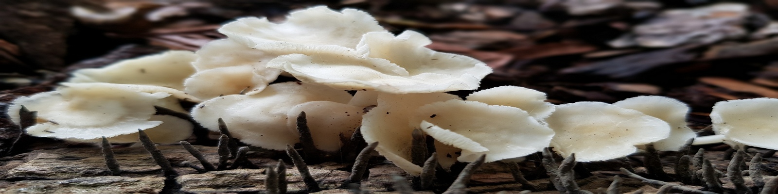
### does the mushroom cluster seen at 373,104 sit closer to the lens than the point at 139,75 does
Yes

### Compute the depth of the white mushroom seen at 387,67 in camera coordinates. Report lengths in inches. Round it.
It's about 5 inches away.

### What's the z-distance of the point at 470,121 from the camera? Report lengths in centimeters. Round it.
Its depth is about 10 centimeters.

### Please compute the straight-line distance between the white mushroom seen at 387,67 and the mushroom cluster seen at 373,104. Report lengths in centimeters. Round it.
~1 centimeter

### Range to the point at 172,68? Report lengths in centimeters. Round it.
Roughly 16 centimeters from the viewpoint.

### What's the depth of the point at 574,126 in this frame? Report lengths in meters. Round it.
Its depth is about 0.11 meters.

